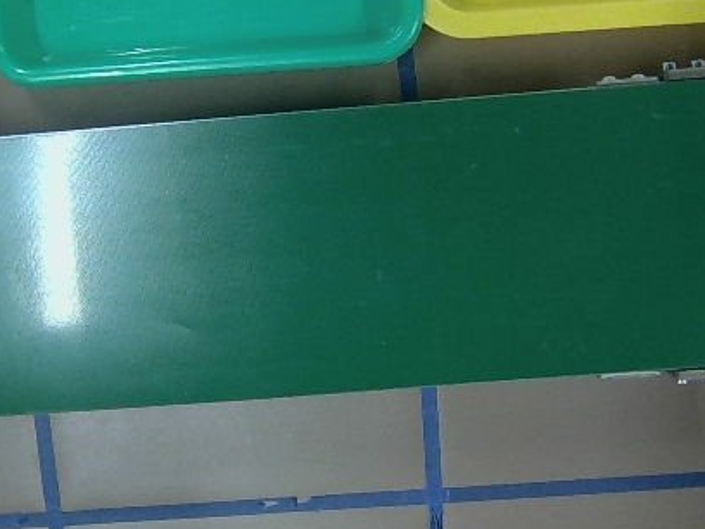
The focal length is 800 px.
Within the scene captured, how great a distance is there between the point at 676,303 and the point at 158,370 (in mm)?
277

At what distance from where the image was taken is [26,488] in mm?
525

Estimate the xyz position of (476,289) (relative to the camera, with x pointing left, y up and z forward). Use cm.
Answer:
(-6.5, -1.3, 42.1)

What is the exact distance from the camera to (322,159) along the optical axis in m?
0.420

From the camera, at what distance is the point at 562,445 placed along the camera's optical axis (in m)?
0.500

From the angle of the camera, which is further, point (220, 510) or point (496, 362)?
point (220, 510)

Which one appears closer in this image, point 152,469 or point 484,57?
point 484,57

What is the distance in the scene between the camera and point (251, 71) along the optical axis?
456 millimetres

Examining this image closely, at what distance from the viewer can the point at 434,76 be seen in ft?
1.564

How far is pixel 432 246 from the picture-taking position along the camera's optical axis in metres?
0.420

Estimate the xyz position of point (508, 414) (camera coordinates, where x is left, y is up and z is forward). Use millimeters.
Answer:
(-98, -94, 499)

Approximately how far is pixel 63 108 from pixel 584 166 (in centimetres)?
30.8

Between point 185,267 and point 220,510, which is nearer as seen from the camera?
point 185,267

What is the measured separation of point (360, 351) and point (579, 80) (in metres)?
0.208

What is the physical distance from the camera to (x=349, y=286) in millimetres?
426

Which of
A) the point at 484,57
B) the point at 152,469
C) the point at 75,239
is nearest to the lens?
the point at 75,239

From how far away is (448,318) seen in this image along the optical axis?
1.389ft

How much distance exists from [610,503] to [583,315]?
0.514ft

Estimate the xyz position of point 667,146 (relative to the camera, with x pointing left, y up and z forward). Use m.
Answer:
(-0.161, 0.061, 0.406)

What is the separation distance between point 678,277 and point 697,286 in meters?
0.011

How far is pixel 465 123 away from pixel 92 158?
196mm

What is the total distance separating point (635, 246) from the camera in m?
0.413

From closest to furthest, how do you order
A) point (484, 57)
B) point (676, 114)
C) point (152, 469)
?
1. point (676, 114)
2. point (484, 57)
3. point (152, 469)
